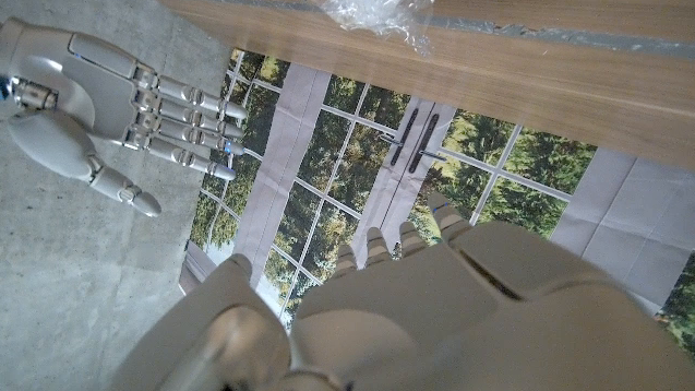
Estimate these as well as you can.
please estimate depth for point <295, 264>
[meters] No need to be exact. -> 0.68 m
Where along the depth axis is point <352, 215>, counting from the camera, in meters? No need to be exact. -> 0.60 m
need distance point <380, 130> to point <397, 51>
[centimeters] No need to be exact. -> 21 cm
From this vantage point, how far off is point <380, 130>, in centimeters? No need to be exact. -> 58 cm
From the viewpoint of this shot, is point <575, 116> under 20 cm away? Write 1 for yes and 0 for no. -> 0
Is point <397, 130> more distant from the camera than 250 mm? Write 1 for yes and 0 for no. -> 1
